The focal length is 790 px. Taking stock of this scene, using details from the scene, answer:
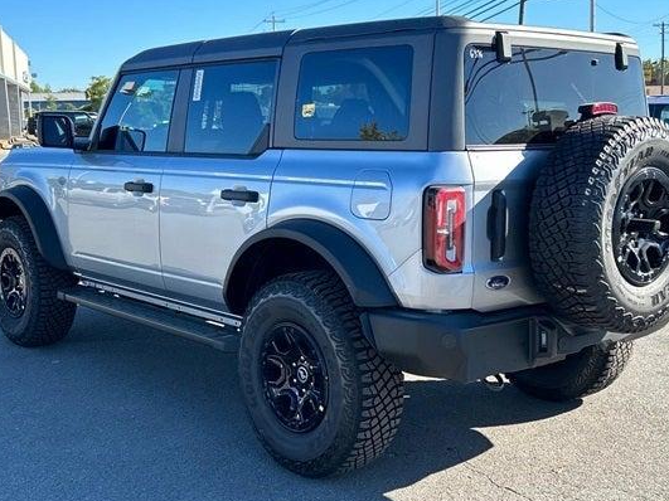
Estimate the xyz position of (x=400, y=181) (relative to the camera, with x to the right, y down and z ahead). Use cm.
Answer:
(27, -28, 326)

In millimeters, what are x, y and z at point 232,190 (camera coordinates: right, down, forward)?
(-523, -307, 4054)

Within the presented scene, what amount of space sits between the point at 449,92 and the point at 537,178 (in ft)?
1.72

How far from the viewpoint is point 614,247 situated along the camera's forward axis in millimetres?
3247

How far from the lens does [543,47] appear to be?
3.72 meters

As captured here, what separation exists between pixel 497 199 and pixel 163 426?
2243 millimetres

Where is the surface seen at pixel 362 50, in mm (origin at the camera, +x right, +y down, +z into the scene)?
(127, -915, 3615)

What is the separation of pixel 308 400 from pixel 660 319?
1635 mm

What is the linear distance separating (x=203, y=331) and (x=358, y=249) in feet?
4.25

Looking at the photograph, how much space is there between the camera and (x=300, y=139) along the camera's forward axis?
3854 mm

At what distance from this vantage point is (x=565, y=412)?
4.47 metres

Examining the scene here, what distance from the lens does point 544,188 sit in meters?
3.23

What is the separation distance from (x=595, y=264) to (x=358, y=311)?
3.32 ft

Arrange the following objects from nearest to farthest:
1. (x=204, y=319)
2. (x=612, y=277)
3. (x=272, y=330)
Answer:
(x=612, y=277)
(x=272, y=330)
(x=204, y=319)

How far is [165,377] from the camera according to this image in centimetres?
516

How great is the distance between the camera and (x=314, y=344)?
357 cm

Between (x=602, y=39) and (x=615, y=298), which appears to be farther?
(x=602, y=39)

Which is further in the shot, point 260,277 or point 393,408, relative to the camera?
point 260,277

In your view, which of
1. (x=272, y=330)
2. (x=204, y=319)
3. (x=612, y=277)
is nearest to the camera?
(x=612, y=277)

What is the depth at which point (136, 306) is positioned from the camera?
495cm

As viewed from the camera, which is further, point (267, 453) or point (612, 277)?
point (267, 453)

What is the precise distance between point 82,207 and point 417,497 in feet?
9.91

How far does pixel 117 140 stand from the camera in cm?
514
